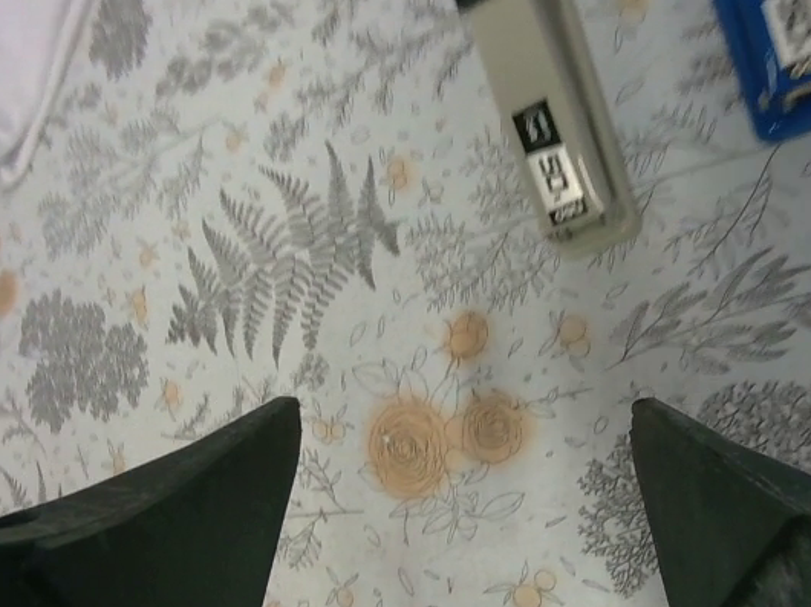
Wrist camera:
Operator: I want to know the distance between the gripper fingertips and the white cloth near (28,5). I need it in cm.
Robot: 44 centimeters
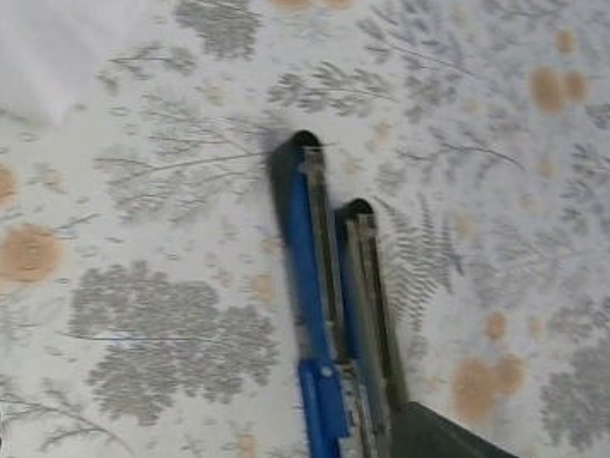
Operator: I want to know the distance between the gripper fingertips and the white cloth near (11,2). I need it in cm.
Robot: 26 centimeters
